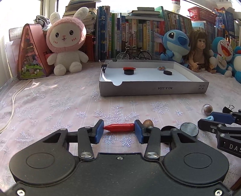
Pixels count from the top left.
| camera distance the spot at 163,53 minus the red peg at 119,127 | 29 centimeters |
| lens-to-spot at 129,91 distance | 24 centimeters |
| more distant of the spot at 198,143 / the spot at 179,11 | the spot at 179,11 |
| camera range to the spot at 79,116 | 19 centimeters |
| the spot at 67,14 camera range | 42 centimeters |
